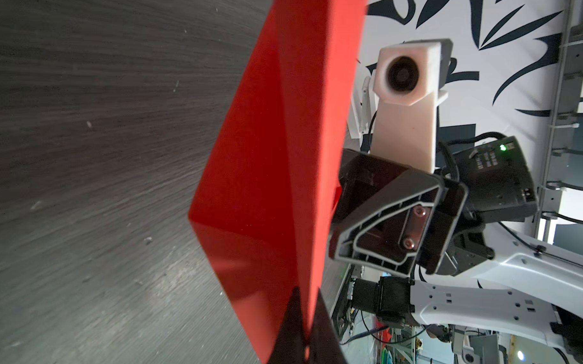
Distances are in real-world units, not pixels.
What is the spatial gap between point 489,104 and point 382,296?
1.689 ft

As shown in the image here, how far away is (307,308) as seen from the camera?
6.7 centimetres

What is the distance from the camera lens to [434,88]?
0.126m

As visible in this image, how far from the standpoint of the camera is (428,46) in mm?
115

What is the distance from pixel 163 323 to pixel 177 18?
206 mm

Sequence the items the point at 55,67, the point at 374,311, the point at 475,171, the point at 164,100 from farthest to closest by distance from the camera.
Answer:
the point at 374,311 > the point at 475,171 > the point at 164,100 > the point at 55,67

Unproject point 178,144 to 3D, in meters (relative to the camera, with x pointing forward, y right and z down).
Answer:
(0.163, -0.083, -0.026)

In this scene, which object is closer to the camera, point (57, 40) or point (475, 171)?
point (57, 40)

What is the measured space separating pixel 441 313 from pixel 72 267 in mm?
464

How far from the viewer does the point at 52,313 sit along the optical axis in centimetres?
11.2

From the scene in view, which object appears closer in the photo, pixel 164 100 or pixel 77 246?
pixel 77 246

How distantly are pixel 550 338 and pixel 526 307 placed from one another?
3.5 centimetres

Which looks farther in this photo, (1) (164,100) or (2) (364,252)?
(1) (164,100)

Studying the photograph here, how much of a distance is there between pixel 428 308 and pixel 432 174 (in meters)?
0.351

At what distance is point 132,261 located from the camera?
14.0cm

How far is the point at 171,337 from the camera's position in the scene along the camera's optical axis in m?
0.161

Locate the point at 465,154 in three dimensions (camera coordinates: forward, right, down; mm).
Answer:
(179, 154, -23)

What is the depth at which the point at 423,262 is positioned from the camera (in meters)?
0.147

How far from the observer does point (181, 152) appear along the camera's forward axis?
0.165 metres

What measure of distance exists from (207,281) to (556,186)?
76.8 cm

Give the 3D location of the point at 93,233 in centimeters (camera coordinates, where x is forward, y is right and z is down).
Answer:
(12.4, -10.7, 2.6)

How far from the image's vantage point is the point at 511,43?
0.455m

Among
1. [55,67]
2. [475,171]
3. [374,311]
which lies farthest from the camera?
[374,311]
